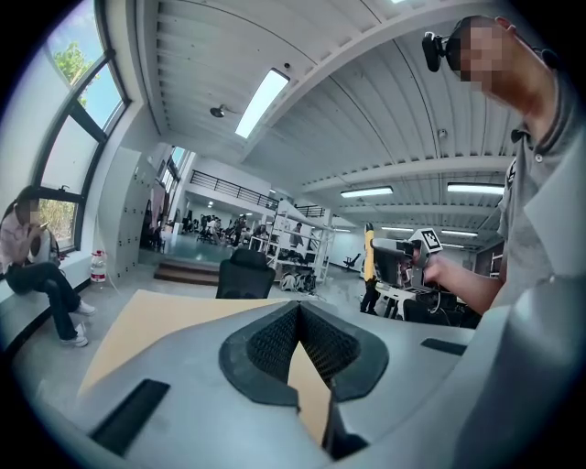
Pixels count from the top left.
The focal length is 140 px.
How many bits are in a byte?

Eight bits.

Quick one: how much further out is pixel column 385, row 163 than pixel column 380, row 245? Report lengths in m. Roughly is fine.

1.8

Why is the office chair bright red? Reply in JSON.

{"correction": "The office chair is black, not bright red."}

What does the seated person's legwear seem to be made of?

Dark fabric.

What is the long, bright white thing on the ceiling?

It is a ceiling light.

